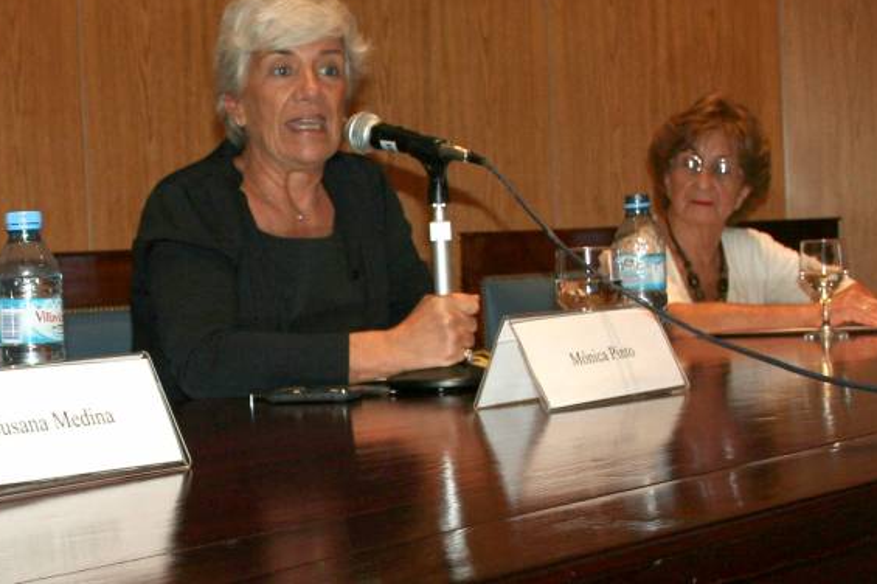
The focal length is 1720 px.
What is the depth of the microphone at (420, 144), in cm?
229.1
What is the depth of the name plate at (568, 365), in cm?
206.4
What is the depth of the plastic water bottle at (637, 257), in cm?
265.4
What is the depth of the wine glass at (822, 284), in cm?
296.7
